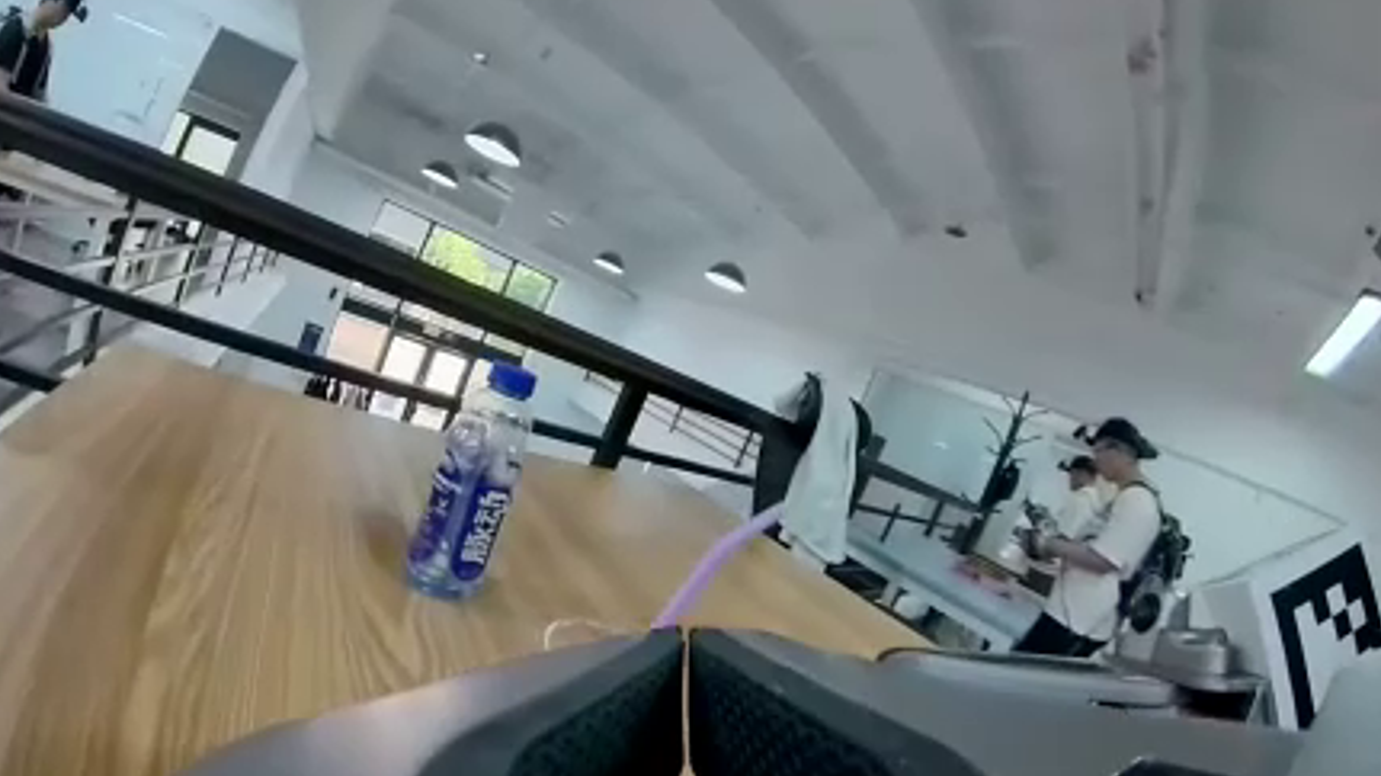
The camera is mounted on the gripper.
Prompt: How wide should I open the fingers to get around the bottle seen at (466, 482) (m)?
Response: approx. 0.069 m

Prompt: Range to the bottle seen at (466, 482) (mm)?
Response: approx. 372 mm

